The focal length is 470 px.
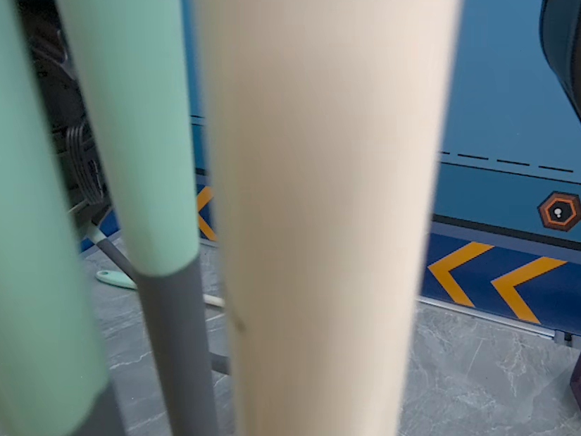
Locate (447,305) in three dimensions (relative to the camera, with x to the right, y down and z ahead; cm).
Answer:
(20.3, 10.7, 59.2)

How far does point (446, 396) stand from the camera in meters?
0.437

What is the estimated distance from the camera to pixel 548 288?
571 millimetres

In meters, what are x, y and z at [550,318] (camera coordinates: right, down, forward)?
(0.334, 0.121, 0.580)

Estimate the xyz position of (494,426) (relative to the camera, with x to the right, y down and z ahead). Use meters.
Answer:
(0.187, 0.179, 0.403)

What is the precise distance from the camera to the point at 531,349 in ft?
1.611

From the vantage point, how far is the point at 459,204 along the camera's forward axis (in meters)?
0.591

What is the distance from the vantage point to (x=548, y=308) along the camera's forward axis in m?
0.578

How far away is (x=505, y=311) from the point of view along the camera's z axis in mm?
608

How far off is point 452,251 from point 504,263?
66 mm

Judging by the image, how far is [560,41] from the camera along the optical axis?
17.0 centimetres

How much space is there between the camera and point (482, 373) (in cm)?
46.3

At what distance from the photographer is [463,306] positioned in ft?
2.077
